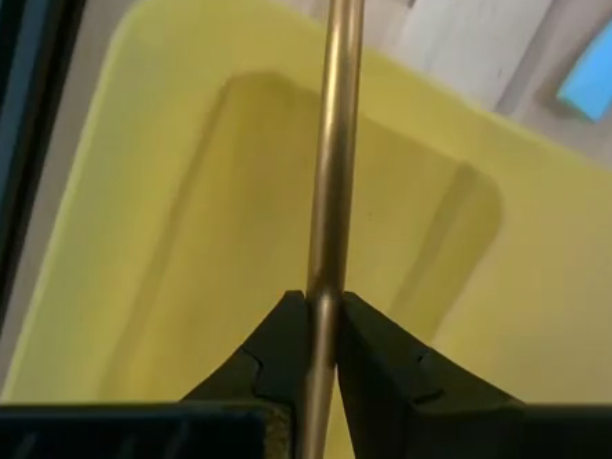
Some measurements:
From the camera, how far is the gold spoon at column 333, row 144, in millimeters? 89
Would point column 294, row 108 be farther from the viewpoint than point column 299, row 295? yep
Tell me how far it is between point column 522, row 111 and the gold spoon at column 333, row 144. I need it in millimeters. 91
What's the depth to point column 522, row 111, in millimeters? 149
